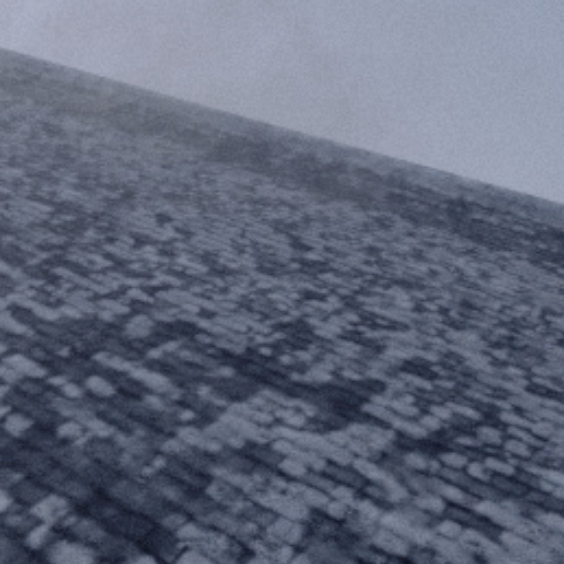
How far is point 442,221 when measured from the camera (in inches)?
385

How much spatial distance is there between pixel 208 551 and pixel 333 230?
5.50m

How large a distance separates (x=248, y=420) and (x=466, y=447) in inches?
73.7

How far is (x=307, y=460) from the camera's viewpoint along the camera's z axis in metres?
5.52

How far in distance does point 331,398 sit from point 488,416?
140 cm

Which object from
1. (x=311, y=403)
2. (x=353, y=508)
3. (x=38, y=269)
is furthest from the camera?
(x=38, y=269)

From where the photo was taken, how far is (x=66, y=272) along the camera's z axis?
27.1 ft

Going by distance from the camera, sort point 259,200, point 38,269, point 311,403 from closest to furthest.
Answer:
point 311,403
point 38,269
point 259,200

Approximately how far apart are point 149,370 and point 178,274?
1.92m

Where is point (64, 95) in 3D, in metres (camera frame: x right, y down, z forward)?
(-4.00, -3.25, 13.94)

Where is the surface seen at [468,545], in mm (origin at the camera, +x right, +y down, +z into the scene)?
(1355, 1900, 4764)

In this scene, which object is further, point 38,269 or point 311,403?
point 38,269

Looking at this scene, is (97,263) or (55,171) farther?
(55,171)

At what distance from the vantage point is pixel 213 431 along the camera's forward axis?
581 cm

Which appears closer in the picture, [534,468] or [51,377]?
[534,468]

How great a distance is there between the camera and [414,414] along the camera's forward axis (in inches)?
240

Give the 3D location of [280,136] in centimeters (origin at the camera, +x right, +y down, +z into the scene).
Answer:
(-1, -217, 1192)

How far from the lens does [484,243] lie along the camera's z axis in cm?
922

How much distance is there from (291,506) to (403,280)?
3854 mm

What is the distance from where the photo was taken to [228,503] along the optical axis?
508cm

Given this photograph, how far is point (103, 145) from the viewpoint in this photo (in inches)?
471

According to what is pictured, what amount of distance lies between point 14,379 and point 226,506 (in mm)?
2563

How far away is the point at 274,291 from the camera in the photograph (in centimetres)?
798
